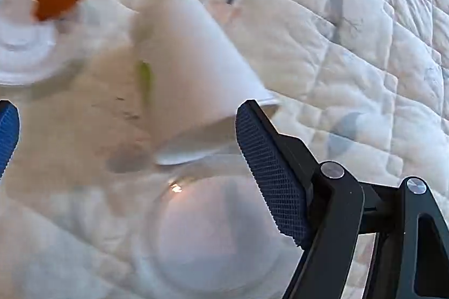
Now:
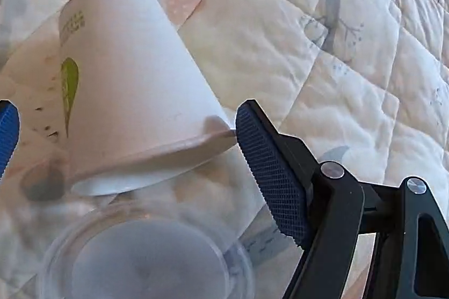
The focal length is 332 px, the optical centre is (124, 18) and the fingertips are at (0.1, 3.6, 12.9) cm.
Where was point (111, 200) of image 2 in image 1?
[185, 167]
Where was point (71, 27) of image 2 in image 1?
[143, 34]
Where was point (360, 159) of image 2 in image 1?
[370, 121]
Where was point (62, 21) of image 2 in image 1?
[133, 30]
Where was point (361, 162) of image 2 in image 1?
[372, 123]
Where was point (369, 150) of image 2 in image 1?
[377, 115]
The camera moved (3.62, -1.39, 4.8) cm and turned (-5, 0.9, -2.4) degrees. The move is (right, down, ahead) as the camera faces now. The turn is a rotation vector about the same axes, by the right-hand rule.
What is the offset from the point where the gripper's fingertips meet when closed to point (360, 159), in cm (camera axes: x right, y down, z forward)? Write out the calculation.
Same point in image 1: (370, 121)
Lens distortion: large, but it mostly cancels out here
With the camera's turn undone = (370, 121) rotated by (5, -0.9, 2.4) degrees = (353, 99)
Shift in y = 99 - 159 = -60 px
Pixels from centre = 99 - 18 = 81 px
Depth = (focal length * move down - pixels from centre * move ahead) / shift = (332 * (-1.39) - 81 * 4.8) / (-60) = (-461.48 - 388.8) / (-60) = -850.28 / (-60) = 14.2 cm
Right of the camera: about 13.6 cm
Down from the camera: about 8.1 cm
From the fingertips = (right, down, depth) - fingertips = (13.6, 8.1, 14.2) - (0.1, 3.6, 12.9) = (13.5, 4.5, 1.3) cm
Would the fingertips close on that exact spot? no
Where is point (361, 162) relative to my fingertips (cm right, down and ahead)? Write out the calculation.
Same point in image 1: (372, 123)
Lens distortion: large, but it mostly cancels out here
With the camera's turn undone = (372, 123) rotated by (5, -0.9, 2.4) degrees = (354, 101)
Shift in y = 101 - 162 = -61 px
Pixels from centre = 101 - 18 = 83 px
Depth = (focal length * move down - pixels from centre * move ahead) / shift = (332 * (-1.39) - 83 * 4.8) / (-61) = (-461.48 - 398.4) / (-61) = -859.88 / (-61) = 14.1 cm
Right of the camera: about 13.6 cm
Down from the camera: about 8.3 cm
From the fingertips = (right, down, depth) - fingertips = (13.6, 8.3, 14.1) - (0.1, 3.6, 12.9) = (13.5, 4.7, 1.2) cm
Would the fingertips close on that exact spot? no
